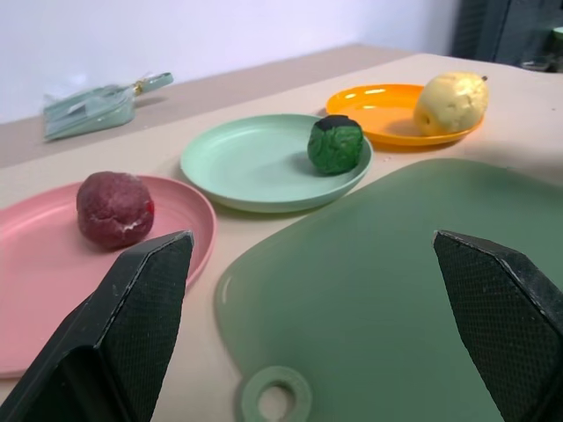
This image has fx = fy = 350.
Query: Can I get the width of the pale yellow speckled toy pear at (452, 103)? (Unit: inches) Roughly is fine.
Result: 3 inches
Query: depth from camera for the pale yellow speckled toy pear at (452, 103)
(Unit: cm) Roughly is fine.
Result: 38 centimeters
